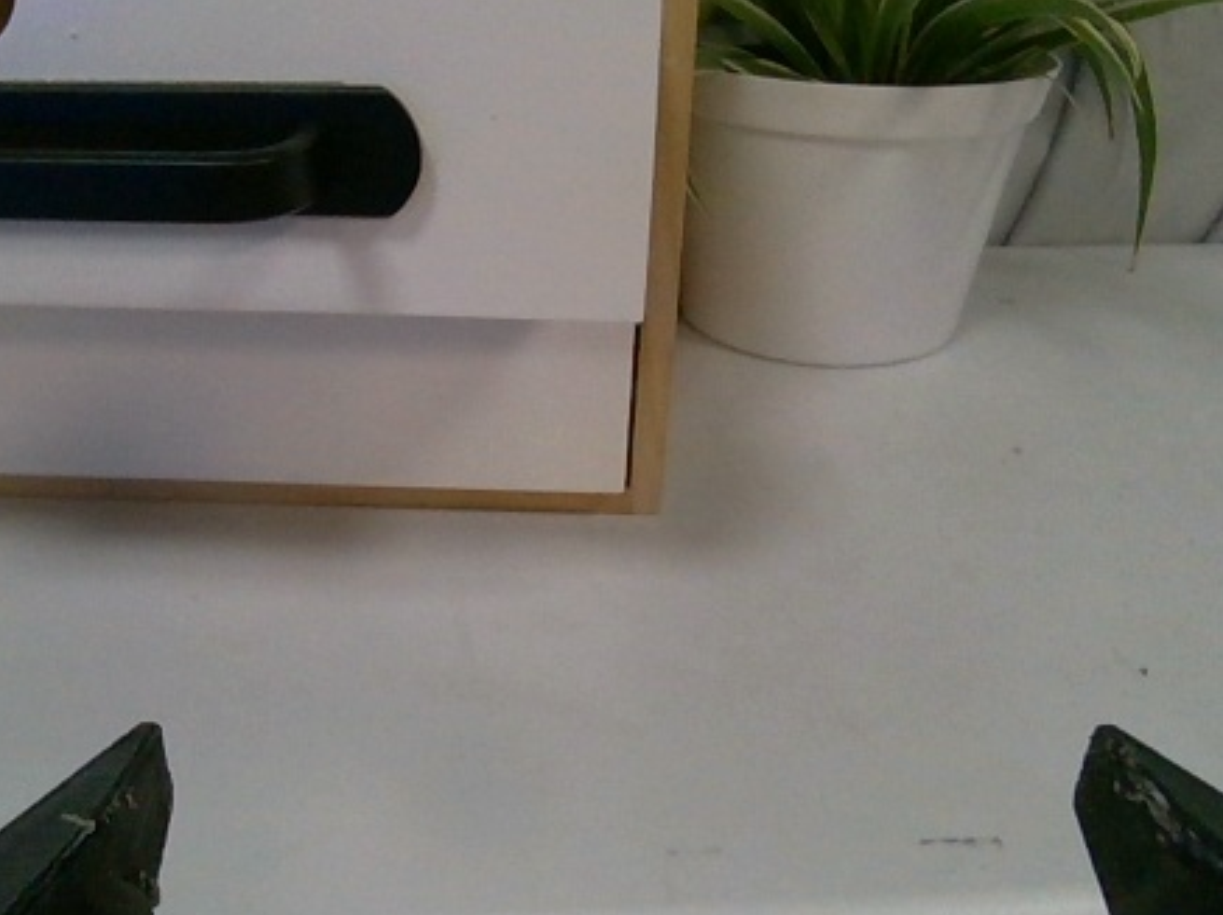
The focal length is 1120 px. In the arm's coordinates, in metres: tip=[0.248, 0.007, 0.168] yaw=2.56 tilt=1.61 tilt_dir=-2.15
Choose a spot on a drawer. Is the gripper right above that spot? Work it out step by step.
Drawer: pixel (177, 138)
Where the gripper would land: below the image
Gap right in the image: about -0.082 m
Gap up in the image: about 0.178 m
Image right, in the arm's axes = (cos(yaw), sin(yaw)) = (cos(2.56), sin(2.56)) = (-0.836, 0.549)
Image up, in the arm's axes = (-sin(yaw), cos(yaw)) = (-0.549, -0.836)
Move = gap right * image right + gap up * image up = -0.082 * (-0.836, 0.549) + 0.178 * (-0.549, -0.836) = (-0.029, -0.194) m
Target = tip + move = (0.248, 0.007) + (-0.029, -0.194) = (0.219, -0.187) m
Distance to move = sqrt((-0.029)^2 + (-0.194)^2) = 0.196 m
Lined up (within 0.02 m)? 0.196 >= 0.02, so no
